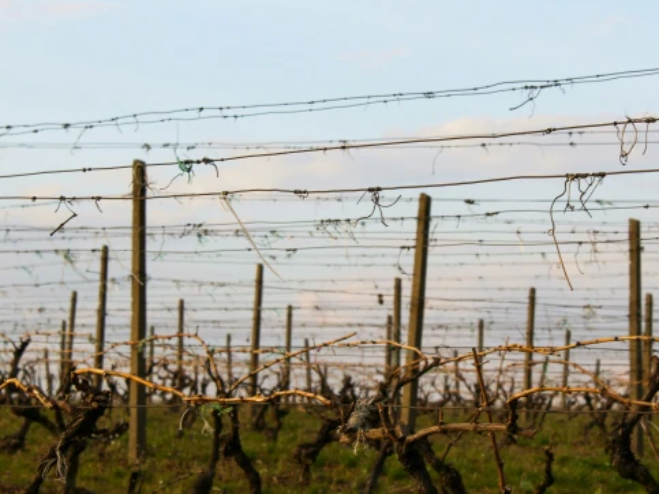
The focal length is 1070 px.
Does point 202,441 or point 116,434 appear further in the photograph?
point 202,441

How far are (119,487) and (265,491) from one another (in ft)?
5.44

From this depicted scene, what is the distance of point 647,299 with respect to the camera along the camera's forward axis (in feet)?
53.4

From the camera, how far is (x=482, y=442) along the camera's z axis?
49.2ft

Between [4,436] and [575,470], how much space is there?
7543 mm

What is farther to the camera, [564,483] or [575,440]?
[575,440]

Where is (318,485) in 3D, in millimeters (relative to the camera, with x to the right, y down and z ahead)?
(-117, 2650, 11961)

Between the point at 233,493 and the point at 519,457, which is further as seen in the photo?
the point at 519,457

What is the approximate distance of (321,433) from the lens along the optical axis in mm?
12994

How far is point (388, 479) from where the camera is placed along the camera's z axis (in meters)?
11.9

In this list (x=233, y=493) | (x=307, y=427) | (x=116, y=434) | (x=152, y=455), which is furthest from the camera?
(x=307, y=427)

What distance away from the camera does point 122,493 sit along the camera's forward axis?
457 inches

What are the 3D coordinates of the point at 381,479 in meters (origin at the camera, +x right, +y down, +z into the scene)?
(0.58, 2.58, 11.87)

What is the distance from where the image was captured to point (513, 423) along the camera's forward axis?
4832 mm

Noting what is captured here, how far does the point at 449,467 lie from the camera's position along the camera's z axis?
19.7 feet

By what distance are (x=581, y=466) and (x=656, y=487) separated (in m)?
6.86

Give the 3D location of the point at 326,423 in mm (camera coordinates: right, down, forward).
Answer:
(-29, 2141, 13003)

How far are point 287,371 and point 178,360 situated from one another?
5.80 meters

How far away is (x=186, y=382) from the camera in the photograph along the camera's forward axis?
17081 millimetres

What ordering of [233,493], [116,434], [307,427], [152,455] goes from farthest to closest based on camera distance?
[307,427]
[152,455]
[233,493]
[116,434]

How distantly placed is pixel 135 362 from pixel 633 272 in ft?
21.4

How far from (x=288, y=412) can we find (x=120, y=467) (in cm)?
592

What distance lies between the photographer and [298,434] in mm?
15572
